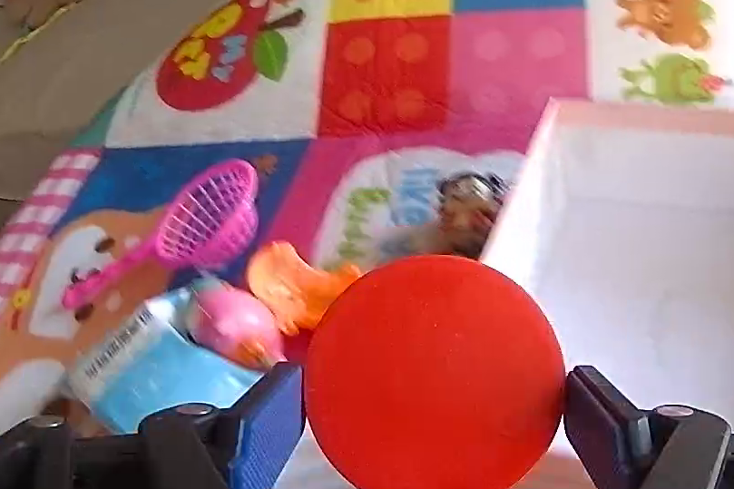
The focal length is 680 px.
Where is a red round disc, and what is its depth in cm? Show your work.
Pixel: (435, 370)
Edge pixels: (347, 479), (520, 288)
Size in the image = √((520 - 347)² + (479 - 288)²) = 258 px
Real size ≈ 4.7 cm
Distance = focal length · real size / size in the image = 680 · 4.7 / 258 = 12.4 cm
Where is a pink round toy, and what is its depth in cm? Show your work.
Pixel: (229, 321)
Edge pixels: (191, 301), (282, 349)
Size in the image = √((282 - 191)² + (349 - 301)²) = 103 px
Real size ≈ 4.9 cm
Distance = focal length · real size / size in the image = 680 · 4.9 / 103 = 32.3 cm
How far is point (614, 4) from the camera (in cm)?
45.9
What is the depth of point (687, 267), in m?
0.325
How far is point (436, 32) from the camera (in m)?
0.486
